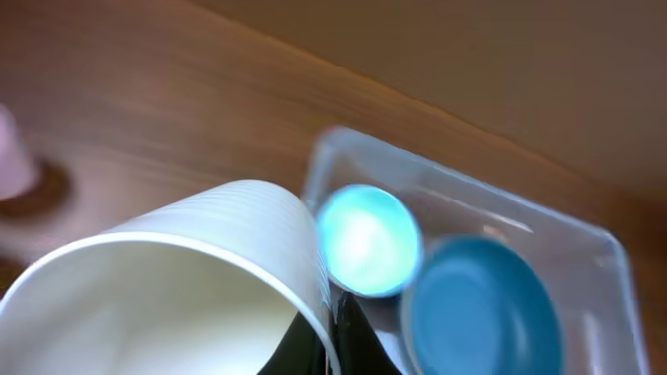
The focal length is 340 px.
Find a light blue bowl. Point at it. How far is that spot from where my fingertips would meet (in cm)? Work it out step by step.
Where the fingertips would meet: pixel (331, 308), depth ~ 9.5 cm
Light blue bowl: pixel (367, 224), depth ~ 41.0 cm
Ahead = object depth - fingertip depth = 41.0 - 9.5 = 31.5 cm
Right of the fingertips ~ 4.0 cm
Down from the fingertips ~ 1.0 cm
Straight-line distance = sqrt(ahead**2 + right**2 + down**2) = sqrt(31.5**2 + 4.0**2 + 1.0**2) = 31.8 cm
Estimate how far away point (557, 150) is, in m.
0.60
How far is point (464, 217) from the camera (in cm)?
41.4
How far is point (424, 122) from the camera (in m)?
0.56
